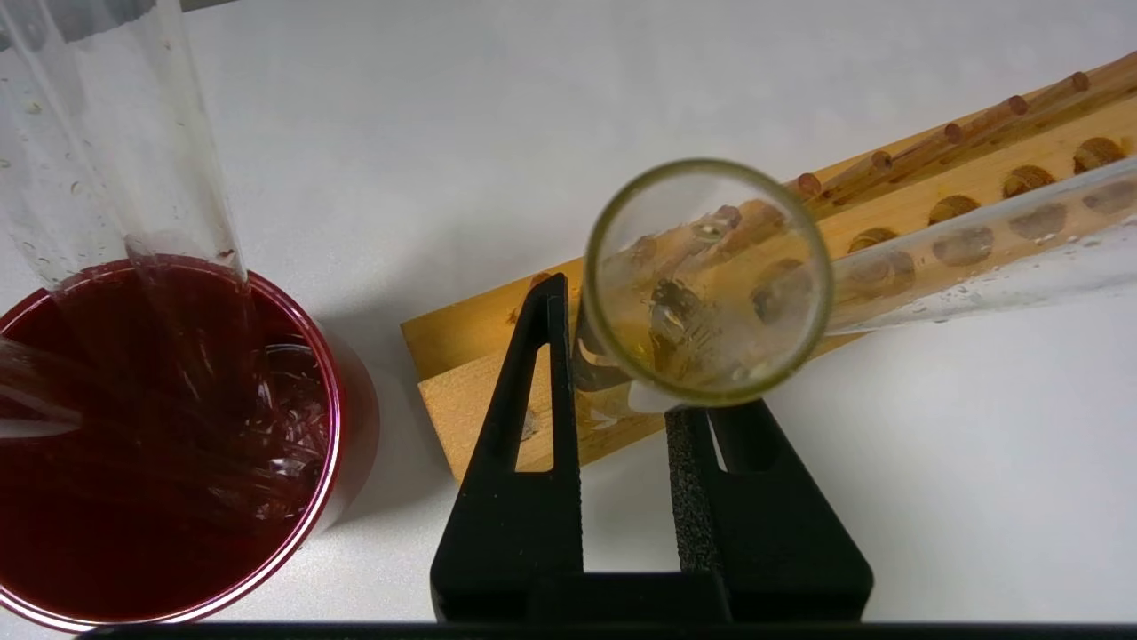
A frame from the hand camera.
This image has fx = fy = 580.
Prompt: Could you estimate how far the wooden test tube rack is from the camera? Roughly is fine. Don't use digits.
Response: One hundred seventy-four millimetres.

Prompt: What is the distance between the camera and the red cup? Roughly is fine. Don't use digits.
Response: One hundred twenty-five millimetres.

